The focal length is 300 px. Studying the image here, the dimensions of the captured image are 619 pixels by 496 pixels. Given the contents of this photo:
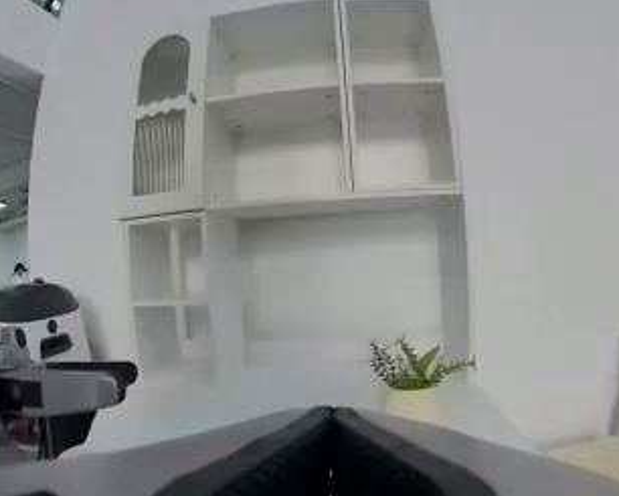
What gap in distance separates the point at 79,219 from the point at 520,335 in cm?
196.0

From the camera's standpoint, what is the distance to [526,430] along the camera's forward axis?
0.889 m

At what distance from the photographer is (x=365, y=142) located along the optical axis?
1018 millimetres

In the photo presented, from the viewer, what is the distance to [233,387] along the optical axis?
2.735ft

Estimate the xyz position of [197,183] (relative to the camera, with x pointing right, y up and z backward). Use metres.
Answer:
(-0.313, 0.181, -0.823)

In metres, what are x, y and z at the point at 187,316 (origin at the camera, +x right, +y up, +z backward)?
(-0.497, -0.274, -1.176)

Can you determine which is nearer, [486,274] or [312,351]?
[486,274]

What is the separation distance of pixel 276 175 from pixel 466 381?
2.914 ft

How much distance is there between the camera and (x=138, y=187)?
2.831 ft

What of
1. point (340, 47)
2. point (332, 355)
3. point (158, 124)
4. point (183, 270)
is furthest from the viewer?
point (183, 270)

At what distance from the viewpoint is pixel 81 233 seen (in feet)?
4.295

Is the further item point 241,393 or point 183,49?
point 183,49

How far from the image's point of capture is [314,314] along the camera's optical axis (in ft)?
3.457

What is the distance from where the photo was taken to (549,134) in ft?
2.898

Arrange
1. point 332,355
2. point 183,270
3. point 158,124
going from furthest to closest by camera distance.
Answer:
point 183,270
point 332,355
point 158,124

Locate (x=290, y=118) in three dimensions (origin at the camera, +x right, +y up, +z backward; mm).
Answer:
(-68, 435, -986)

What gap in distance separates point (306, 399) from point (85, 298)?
123.2 centimetres

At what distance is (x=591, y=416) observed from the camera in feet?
2.733

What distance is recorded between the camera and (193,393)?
2.601 feet

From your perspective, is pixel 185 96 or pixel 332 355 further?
pixel 332 355

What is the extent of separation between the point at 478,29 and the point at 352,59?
51.4 cm

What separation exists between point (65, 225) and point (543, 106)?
2179 millimetres

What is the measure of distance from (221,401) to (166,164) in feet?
2.246
